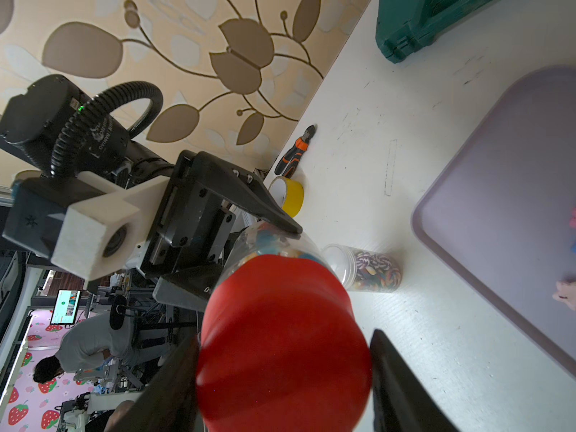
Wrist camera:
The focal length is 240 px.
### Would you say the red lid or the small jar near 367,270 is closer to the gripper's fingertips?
The red lid.

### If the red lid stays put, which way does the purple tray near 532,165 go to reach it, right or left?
Left.

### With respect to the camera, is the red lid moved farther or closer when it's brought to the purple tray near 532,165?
Farther.

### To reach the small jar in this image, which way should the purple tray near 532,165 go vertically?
Down.

